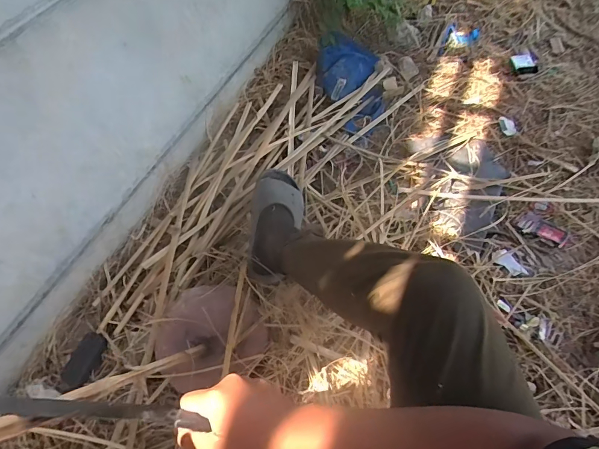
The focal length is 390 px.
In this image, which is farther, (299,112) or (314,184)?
(299,112)

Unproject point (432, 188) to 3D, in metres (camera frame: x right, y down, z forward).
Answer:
(0.301, -0.081, 0.894)

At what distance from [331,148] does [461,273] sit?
2.196ft

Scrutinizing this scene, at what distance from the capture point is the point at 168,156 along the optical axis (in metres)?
1.021

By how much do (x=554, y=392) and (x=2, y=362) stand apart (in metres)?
1.020

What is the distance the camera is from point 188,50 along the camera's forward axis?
0.976m

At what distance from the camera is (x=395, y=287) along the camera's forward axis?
517 millimetres

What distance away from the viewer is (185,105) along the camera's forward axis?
3.373 ft

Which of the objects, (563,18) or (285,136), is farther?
(563,18)

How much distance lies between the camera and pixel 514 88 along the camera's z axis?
1.124 metres

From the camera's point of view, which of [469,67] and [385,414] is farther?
[469,67]

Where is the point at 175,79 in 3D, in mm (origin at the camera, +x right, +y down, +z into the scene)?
(-305, -356, 967)

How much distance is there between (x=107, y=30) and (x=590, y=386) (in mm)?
1073

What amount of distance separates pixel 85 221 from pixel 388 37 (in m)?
1.103

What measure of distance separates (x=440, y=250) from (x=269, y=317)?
1.293 feet

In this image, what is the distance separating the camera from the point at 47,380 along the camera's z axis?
2.682 feet

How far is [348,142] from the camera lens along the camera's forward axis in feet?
3.603

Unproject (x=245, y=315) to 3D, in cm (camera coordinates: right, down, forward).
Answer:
(-10.2, 17.3, 74.9)

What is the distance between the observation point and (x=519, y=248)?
84.4cm

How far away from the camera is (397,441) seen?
0.358 metres

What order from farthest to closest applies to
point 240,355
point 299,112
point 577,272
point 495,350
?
point 299,112 → point 577,272 → point 240,355 → point 495,350

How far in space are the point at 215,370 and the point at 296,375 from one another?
153 mm

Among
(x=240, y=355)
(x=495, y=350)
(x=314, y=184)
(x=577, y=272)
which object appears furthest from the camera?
(x=314, y=184)
